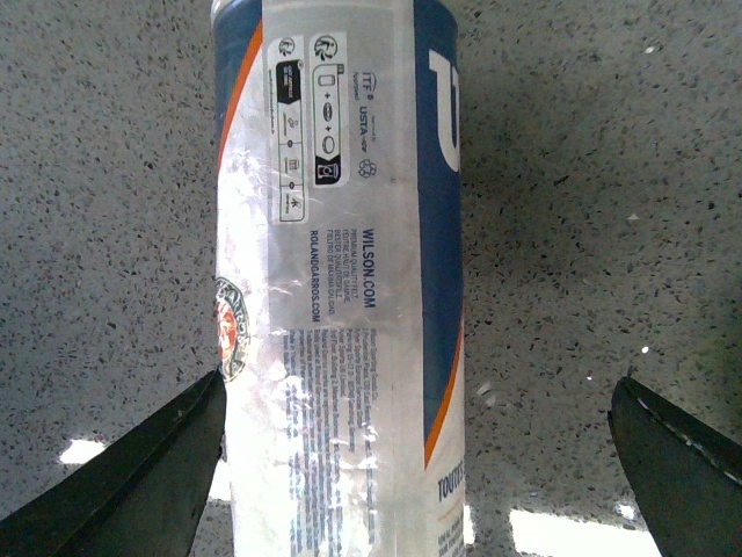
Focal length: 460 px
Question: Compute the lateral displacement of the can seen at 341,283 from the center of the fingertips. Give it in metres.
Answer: My estimate is 0.015 metres to the left.

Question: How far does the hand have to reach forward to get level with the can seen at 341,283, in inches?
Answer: That'd be 1.0 inches.

